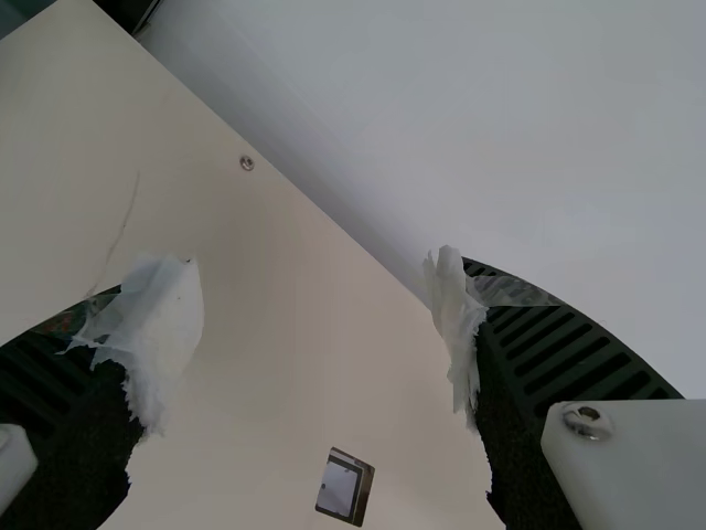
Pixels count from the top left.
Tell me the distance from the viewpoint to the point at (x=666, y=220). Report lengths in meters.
The camera is 0.394 meters from the point at (x=666, y=220).
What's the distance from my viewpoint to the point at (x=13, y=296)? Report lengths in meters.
Somewhere near 0.234 meters.
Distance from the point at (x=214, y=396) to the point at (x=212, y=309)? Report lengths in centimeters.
6.2 centimeters or so.
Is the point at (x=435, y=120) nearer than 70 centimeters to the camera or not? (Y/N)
Y
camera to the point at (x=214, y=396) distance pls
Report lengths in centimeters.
I'd say 30.5 centimeters.
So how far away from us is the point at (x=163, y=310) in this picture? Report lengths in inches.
Maybe 3.9 inches.
